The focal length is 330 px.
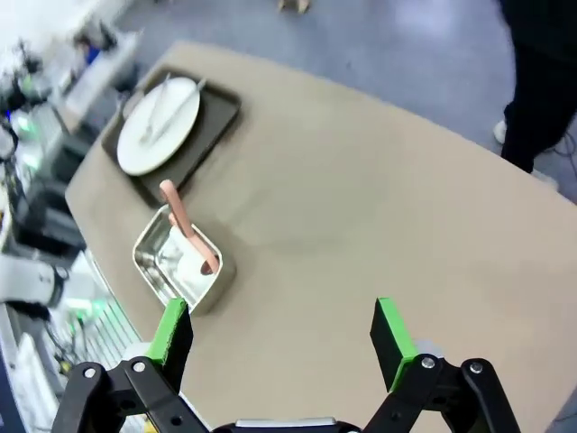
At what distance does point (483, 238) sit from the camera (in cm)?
38.1

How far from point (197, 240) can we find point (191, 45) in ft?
2.125

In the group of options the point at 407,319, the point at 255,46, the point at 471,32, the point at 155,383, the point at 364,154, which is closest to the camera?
the point at 155,383

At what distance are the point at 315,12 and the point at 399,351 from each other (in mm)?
2332

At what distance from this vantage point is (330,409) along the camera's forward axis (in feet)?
1.276

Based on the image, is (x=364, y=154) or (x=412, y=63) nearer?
(x=364, y=154)

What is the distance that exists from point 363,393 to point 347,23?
2.016 m

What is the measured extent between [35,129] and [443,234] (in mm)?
2452

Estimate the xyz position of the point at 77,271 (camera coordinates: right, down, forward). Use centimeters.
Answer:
(-68.8, 15.6, 89.6)

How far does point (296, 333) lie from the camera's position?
44.3 cm

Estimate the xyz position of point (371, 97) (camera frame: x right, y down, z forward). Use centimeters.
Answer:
(14.1, -21.4, 52.0)

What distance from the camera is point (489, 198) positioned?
0.391 metres

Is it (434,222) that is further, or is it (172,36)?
(172,36)

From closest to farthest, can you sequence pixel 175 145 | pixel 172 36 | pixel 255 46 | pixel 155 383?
pixel 155 383
pixel 175 145
pixel 255 46
pixel 172 36

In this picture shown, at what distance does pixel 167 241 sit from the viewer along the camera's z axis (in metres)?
0.583

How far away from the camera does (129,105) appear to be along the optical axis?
33.20 inches

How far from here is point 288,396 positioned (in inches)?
16.38

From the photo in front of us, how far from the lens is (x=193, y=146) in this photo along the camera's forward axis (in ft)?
2.127

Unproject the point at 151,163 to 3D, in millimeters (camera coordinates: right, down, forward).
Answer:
(-302, -130, 664)

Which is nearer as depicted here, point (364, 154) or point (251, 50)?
point (364, 154)

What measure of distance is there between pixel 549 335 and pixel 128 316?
708 millimetres

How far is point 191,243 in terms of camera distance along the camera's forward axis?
497mm

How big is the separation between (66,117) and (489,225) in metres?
2.121
